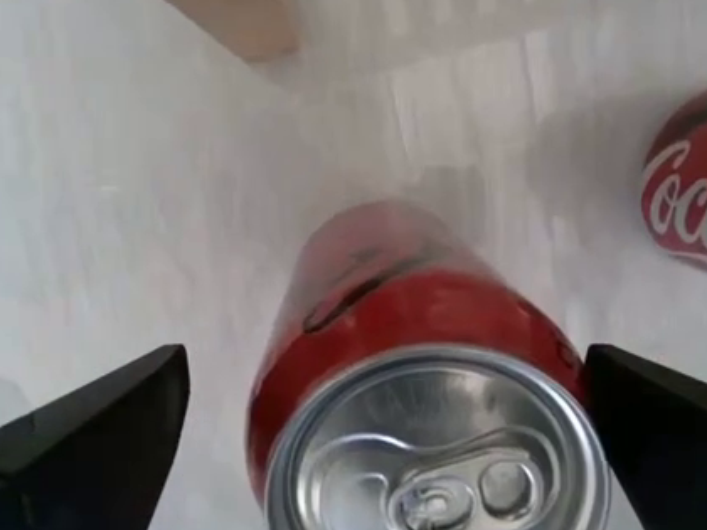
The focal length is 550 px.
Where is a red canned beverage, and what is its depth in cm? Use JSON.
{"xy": [430, 470], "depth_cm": 8.8}
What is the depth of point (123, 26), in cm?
18.2
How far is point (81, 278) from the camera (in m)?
0.202
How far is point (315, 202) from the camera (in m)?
0.195
